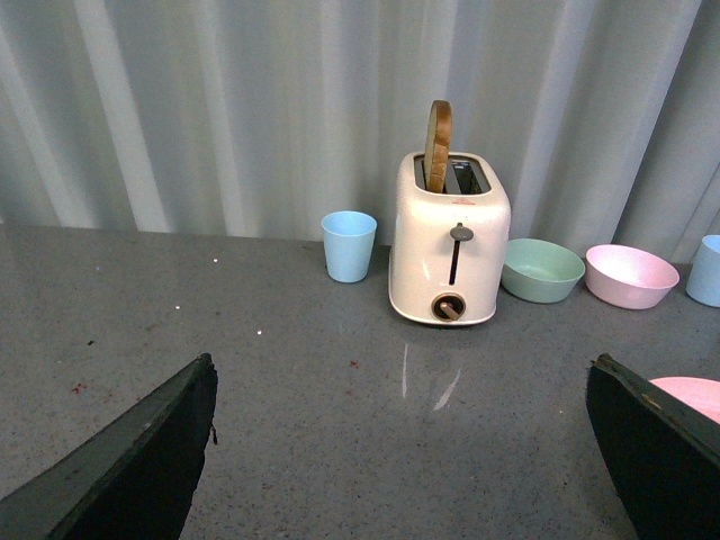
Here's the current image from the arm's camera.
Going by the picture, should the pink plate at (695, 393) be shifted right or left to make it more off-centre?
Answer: Right.
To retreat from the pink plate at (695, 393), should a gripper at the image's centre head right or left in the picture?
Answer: Left.
